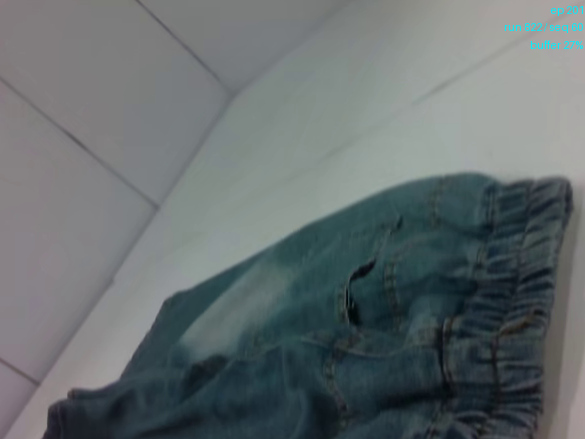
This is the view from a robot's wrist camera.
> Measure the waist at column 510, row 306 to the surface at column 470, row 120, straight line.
It comes to 21.7 centimetres.
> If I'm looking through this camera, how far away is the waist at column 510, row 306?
It's 30.5 centimetres away.
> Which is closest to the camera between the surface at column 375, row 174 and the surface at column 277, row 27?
the surface at column 375, row 174
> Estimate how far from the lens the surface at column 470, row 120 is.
48.2 centimetres, roughly.
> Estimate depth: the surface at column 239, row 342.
51.1 centimetres.
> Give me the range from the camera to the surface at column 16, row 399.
About 93.1 centimetres from the camera.
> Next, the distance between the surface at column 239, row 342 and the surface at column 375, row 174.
approx 19.0 centimetres
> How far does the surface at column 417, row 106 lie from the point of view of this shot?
Depth: 57.7 centimetres.
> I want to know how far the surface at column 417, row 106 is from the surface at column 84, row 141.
About 71.8 centimetres, straight-line.
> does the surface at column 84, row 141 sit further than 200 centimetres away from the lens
Nope.
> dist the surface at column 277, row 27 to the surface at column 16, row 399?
About 80.7 centimetres apart.
